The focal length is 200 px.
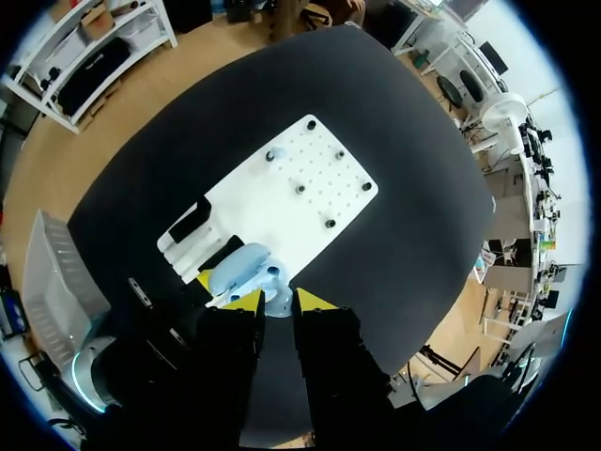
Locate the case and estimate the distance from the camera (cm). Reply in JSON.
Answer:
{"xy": [243, 267], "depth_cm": 12.1}

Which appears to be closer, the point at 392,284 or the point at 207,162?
the point at 207,162

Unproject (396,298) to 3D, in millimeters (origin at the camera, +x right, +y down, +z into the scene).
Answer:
(184, 133, 280)

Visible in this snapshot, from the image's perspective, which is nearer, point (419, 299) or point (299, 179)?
point (299, 179)

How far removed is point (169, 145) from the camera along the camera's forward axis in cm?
25.2

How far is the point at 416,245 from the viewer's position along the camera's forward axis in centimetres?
29.2

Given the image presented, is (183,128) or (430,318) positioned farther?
(430,318)

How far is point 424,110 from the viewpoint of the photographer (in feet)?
1.08

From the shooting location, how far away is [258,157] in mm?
262

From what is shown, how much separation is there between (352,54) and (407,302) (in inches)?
20.77

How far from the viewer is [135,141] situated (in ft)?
0.80

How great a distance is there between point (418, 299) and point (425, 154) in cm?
28.1

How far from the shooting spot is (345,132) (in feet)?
0.95

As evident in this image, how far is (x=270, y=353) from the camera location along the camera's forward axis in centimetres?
24.3

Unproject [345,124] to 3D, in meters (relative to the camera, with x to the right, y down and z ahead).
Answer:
(0.095, -0.156, 0.291)

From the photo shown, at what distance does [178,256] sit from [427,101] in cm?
61.1

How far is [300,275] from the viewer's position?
0.26 m

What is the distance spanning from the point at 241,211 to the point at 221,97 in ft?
0.65
